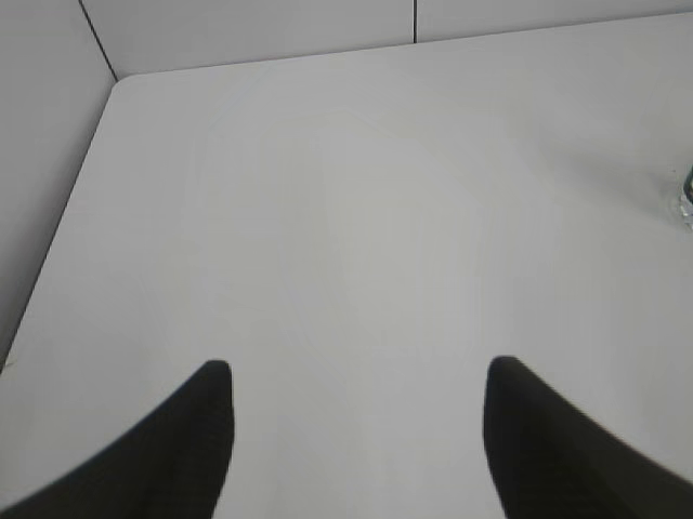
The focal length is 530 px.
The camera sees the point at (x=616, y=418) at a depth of 35.8 cm.
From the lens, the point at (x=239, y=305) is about 45.1 cm away.
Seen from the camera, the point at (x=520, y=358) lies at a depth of 39.3 cm.
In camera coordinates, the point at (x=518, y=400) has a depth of 9.8 cm.
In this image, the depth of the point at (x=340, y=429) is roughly 37.1 cm.
